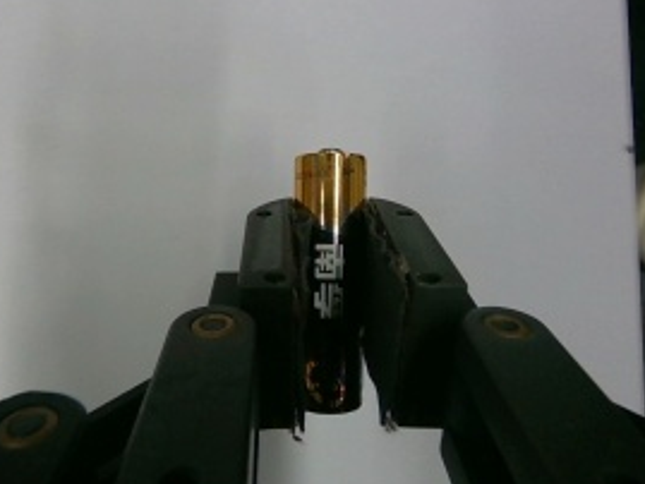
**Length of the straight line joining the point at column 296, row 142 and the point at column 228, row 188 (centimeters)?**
2.8 centimeters

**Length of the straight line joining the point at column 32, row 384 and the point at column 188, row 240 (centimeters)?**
7.1 centimeters

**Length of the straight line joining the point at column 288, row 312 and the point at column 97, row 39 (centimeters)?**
15.3 centimeters

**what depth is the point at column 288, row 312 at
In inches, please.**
2.8 inches

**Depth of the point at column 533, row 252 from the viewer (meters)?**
0.179 meters

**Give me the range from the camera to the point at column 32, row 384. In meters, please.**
0.168 meters

